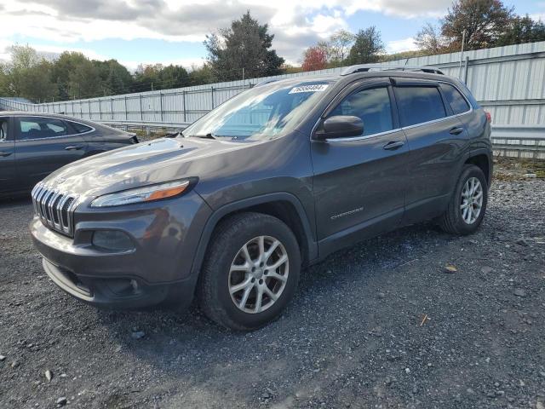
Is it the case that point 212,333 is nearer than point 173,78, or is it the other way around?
point 212,333

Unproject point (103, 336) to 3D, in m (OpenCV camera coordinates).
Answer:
(-1.19, 0.92, 2.95)

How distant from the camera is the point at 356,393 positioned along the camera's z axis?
234 centimetres

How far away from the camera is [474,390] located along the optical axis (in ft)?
7.61

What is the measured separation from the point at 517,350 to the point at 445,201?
6.59 ft

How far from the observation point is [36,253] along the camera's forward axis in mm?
4543

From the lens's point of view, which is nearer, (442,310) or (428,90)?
(442,310)

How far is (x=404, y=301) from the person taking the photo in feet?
10.9

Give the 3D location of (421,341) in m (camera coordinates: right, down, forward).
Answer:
(0.99, 0.91, 2.79)

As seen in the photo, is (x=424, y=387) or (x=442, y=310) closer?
(x=424, y=387)

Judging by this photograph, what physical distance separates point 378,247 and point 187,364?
2571 millimetres

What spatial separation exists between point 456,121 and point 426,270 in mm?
1723

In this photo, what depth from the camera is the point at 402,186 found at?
12.6 ft

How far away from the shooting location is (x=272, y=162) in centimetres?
295

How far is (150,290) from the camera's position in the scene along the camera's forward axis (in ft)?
8.27

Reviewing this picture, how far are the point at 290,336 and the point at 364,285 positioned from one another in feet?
3.29

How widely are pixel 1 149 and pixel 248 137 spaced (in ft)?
16.8

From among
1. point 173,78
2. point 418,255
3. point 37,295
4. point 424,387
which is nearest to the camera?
point 424,387

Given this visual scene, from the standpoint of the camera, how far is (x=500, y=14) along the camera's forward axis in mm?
35188

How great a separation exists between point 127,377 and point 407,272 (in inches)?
100.0

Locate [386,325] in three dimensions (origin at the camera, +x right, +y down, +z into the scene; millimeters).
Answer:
(811, 860, 3004)

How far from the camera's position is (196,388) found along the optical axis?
2.41 meters

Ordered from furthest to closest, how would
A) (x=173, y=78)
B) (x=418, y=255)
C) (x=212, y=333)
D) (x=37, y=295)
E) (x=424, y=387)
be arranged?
(x=173, y=78), (x=418, y=255), (x=37, y=295), (x=212, y=333), (x=424, y=387)
